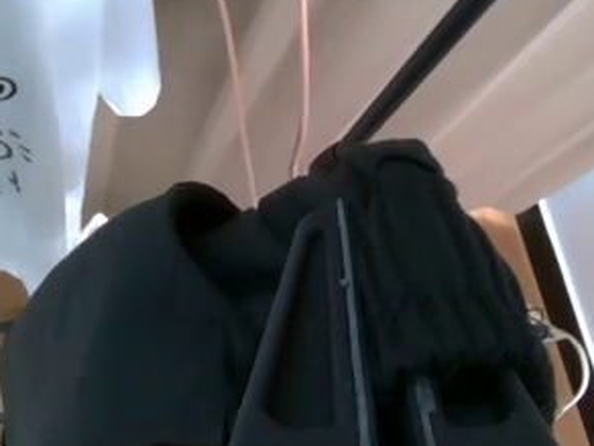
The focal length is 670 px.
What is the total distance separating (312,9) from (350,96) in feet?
0.574

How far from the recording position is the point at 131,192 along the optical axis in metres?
1.195

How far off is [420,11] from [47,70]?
1.459 ft

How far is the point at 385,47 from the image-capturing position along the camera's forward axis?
2.785 ft

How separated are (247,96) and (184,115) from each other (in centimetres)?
10.8

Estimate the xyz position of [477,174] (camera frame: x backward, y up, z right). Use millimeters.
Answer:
(-1427, 104, 393)

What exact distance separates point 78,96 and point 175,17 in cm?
18.6

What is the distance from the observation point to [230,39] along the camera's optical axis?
0.764 m

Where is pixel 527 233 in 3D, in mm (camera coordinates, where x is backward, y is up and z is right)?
(-1768, -29, 627)

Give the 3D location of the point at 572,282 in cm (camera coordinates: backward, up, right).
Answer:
(-163.7, -14.9, 69.7)

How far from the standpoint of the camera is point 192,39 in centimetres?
77.6

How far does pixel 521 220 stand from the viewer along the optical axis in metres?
1.795

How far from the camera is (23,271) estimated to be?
0.867 m

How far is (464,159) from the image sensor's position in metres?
1.312

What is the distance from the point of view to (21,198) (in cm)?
67.9

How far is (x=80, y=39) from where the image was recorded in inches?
21.25
